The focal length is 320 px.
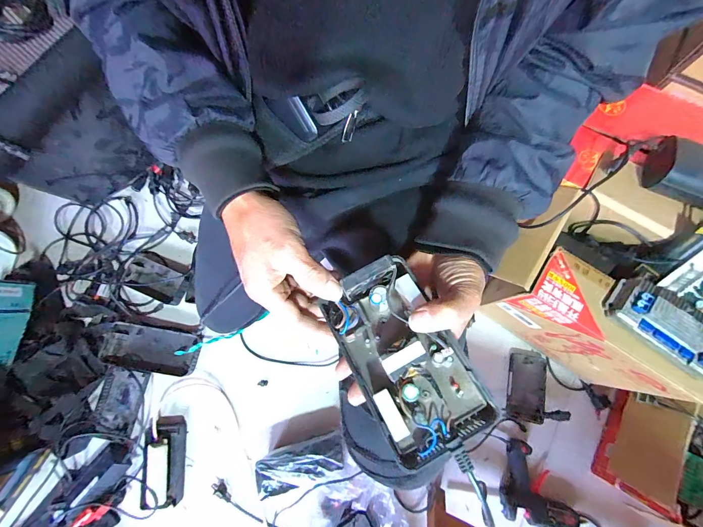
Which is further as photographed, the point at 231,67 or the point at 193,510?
the point at 193,510

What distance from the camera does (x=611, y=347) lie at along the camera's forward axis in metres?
0.531

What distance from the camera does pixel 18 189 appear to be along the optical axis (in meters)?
0.845

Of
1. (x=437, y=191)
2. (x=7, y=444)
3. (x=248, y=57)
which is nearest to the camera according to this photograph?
(x=248, y=57)

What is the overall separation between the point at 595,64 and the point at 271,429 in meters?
0.833

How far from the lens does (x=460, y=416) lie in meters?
0.263

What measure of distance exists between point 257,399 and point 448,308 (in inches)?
26.31

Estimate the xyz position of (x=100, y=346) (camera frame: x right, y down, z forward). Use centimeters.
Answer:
(-59.9, 19.7, 76.0)

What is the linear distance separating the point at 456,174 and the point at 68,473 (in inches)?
39.64

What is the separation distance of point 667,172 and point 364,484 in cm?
82.3

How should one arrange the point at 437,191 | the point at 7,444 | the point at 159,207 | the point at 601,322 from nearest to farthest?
the point at 437,191 < the point at 601,322 < the point at 7,444 < the point at 159,207

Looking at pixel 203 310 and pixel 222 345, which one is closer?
pixel 203 310

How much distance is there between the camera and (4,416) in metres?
0.643

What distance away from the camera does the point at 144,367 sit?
0.751m

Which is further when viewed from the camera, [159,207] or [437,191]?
[159,207]

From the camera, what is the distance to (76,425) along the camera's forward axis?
0.708 m

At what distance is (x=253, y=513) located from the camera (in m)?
0.698

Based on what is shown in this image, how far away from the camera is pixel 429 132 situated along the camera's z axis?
1.158ft

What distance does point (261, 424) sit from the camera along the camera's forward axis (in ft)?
2.467

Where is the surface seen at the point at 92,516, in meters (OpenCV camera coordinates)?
(-0.528, 0.517, 0.650)

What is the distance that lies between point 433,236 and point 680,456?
2.155 ft

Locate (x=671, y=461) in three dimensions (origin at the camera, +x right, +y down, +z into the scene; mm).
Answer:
(567, 350, 564)

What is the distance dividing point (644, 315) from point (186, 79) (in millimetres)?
702
